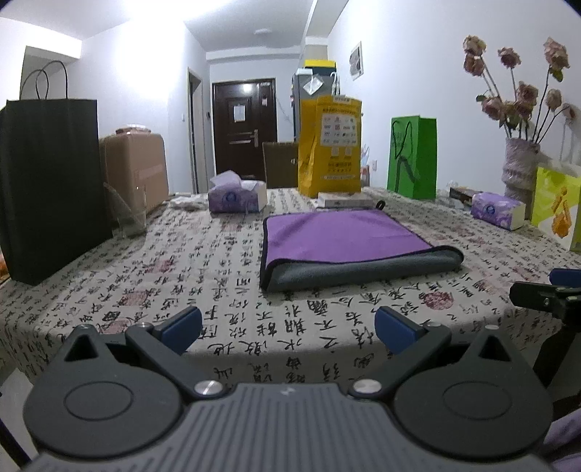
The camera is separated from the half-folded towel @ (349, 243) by 0.441 m.
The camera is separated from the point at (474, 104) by 0.830 m.
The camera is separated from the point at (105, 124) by 2.212 m.
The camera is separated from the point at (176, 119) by 2.808 m.
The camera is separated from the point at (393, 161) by 0.866 m.
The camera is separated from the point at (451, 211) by 0.643 m.
